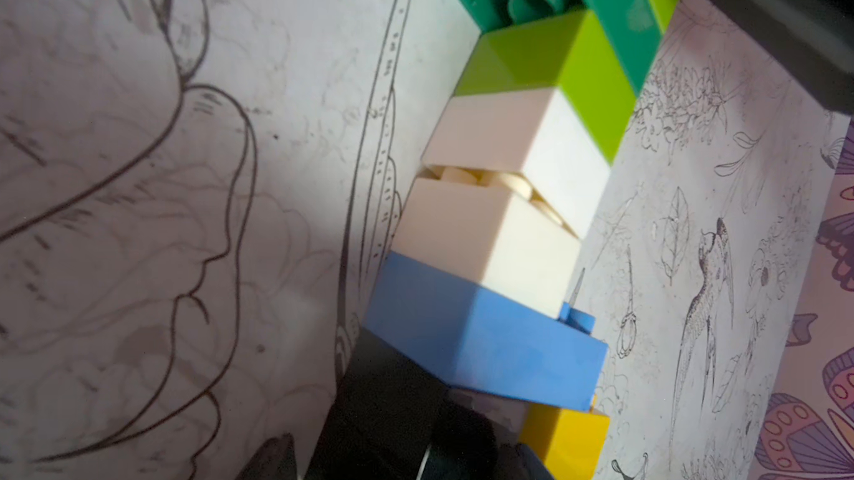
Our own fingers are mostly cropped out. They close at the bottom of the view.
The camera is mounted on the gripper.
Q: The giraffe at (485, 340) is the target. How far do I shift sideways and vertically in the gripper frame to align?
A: right 0.018 m / up 0.029 m
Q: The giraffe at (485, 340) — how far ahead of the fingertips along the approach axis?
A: 0.006 m
